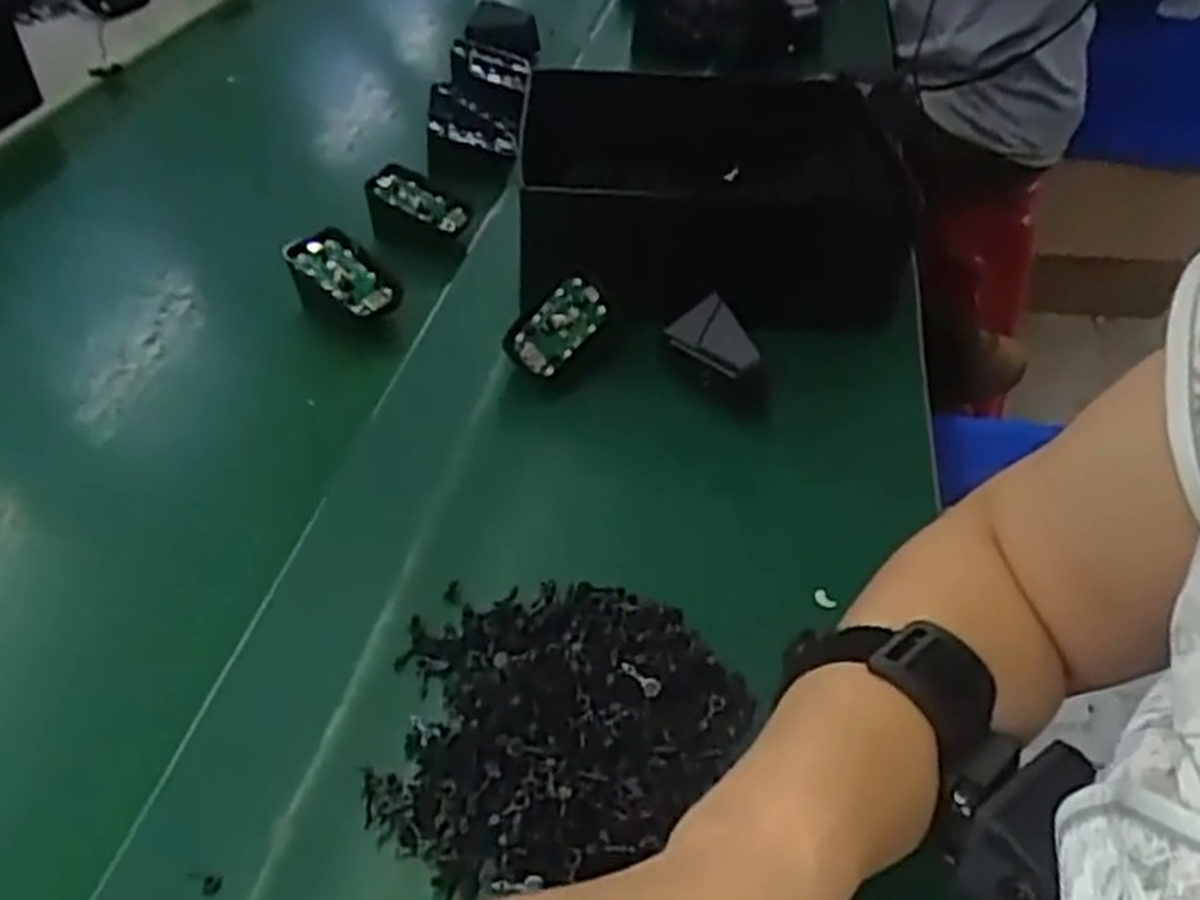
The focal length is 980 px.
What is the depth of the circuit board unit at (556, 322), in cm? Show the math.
Opposite edges: (516, 364), (600, 289)
Real size ≈ 6.5 cm
Apparent size = √((600 - 516)² + (364 - 289)²) = 113 px
Distance from the camera = focal length · real size / apparent size = 980 · 6.5 / 113 = 56.4 cm
